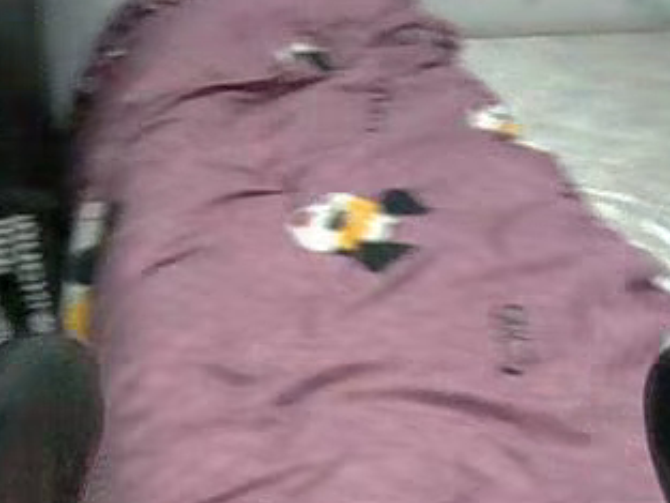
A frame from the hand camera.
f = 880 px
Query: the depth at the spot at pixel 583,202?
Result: 875 mm
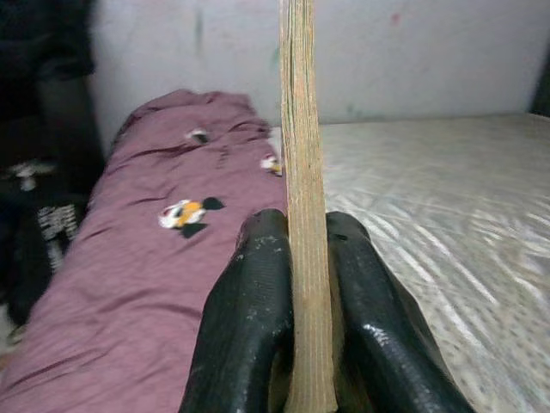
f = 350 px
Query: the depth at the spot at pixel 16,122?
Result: 901 mm
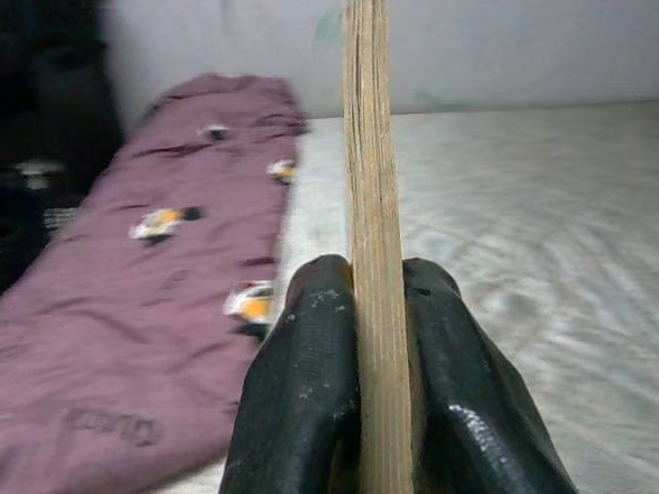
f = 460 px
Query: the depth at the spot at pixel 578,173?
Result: 1039 mm
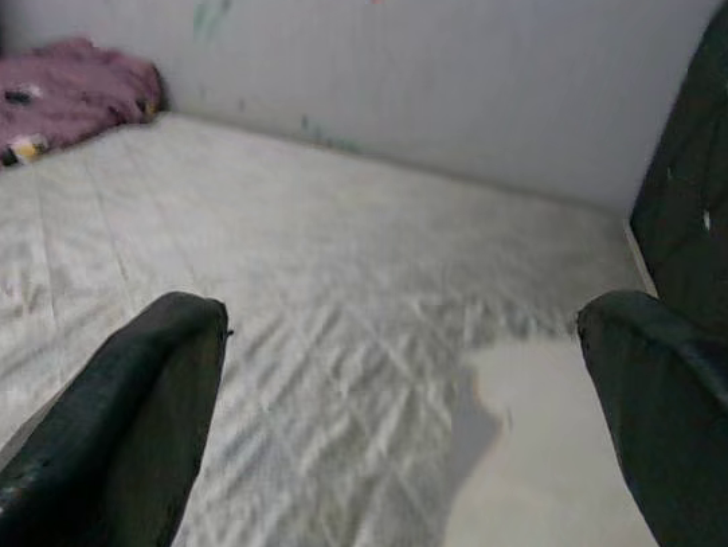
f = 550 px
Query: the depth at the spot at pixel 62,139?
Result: 1221 mm
